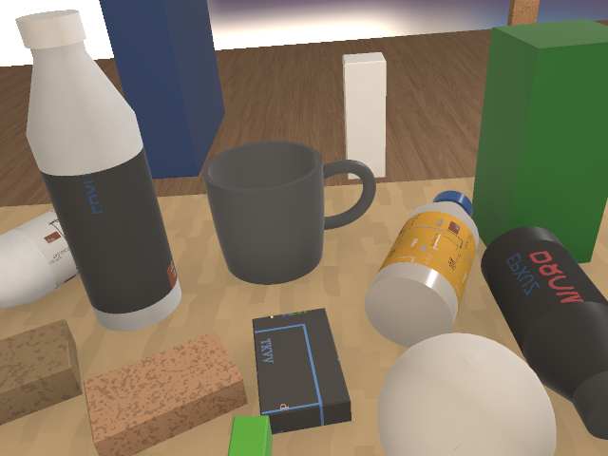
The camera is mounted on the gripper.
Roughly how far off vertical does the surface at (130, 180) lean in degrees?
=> about 0 degrees
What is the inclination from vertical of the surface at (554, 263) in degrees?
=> about 89 degrees
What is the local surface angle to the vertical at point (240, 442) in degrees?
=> about 90 degrees
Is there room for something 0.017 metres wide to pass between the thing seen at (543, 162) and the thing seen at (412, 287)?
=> no
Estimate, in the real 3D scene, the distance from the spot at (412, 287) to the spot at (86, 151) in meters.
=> about 0.185 metres
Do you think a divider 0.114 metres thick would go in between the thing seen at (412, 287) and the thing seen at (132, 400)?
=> no
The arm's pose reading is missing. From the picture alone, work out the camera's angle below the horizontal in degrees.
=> about 32 degrees
